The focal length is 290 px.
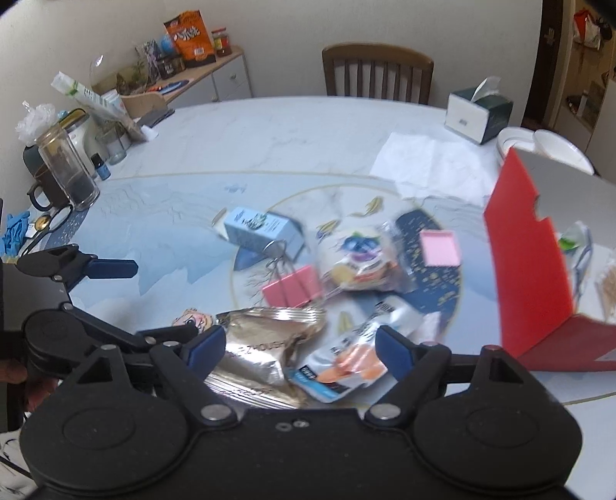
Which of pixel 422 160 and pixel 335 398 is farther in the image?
pixel 422 160

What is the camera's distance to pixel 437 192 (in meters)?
0.345

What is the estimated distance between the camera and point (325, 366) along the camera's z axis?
0.226m

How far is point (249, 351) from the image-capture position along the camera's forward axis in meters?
0.199

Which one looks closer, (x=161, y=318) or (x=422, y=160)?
(x=161, y=318)

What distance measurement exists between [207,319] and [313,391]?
0.429 feet

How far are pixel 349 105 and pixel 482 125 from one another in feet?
0.903

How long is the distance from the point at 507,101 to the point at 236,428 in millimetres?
642

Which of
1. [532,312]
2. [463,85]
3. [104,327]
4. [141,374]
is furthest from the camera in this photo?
[463,85]

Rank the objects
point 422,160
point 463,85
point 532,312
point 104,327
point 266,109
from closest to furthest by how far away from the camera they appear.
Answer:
point 104,327
point 532,312
point 422,160
point 266,109
point 463,85

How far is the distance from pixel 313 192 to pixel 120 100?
0.700m

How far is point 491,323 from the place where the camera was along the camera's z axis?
234mm

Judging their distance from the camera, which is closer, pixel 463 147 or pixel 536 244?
pixel 536 244

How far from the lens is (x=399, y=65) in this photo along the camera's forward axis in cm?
88.9

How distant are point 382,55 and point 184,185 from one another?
0.966m

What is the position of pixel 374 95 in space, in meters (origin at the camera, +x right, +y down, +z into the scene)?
(0.306, -0.717, 1.054)

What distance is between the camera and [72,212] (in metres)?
0.438

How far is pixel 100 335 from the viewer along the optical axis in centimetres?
13.8

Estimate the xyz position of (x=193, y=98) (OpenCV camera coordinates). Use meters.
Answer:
(-0.354, -0.537, 0.775)

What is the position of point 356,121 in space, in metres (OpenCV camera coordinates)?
(0.100, -0.264, 0.482)

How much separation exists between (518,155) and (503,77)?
1.078 m

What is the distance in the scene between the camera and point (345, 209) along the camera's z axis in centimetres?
34.4

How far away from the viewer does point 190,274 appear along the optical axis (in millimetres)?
308
